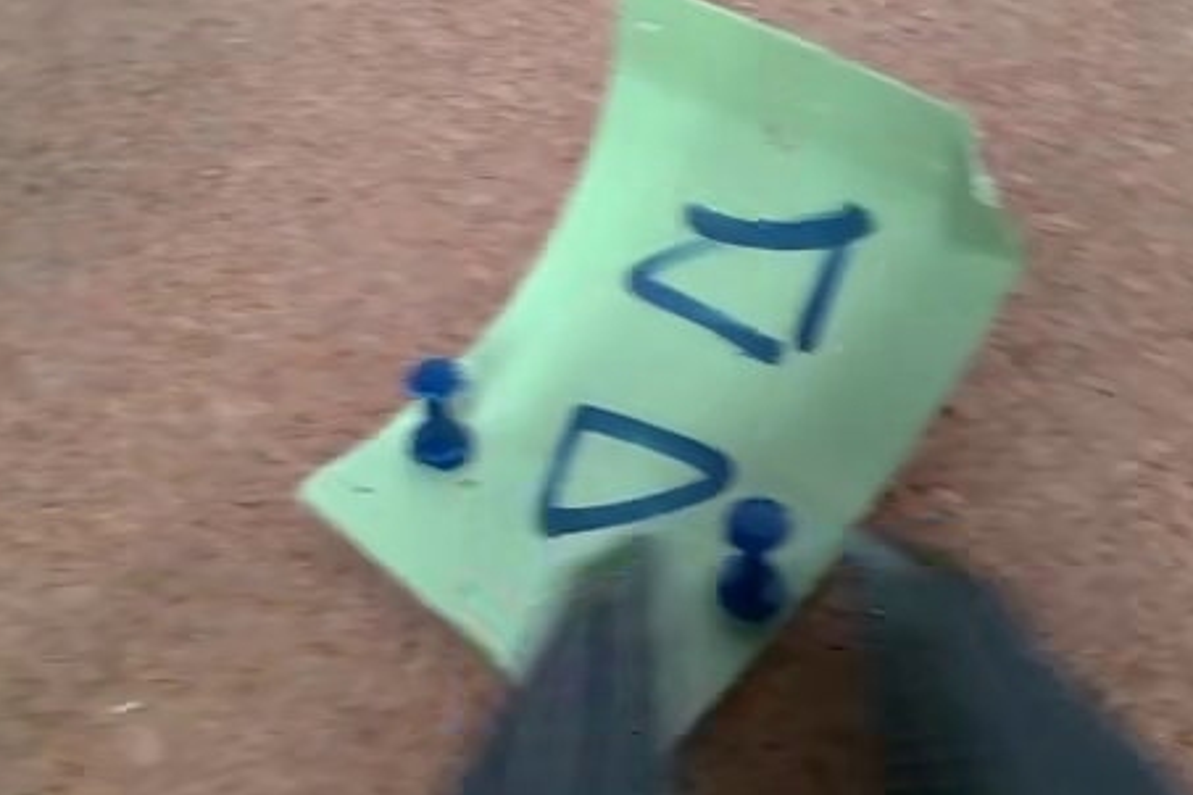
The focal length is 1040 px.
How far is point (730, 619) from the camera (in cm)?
10.7
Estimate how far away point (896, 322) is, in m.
0.111
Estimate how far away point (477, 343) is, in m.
0.131
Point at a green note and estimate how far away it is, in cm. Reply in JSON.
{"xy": [775, 272], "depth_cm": 11.8}
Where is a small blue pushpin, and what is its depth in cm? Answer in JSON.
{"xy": [757, 522], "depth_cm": 10.1}
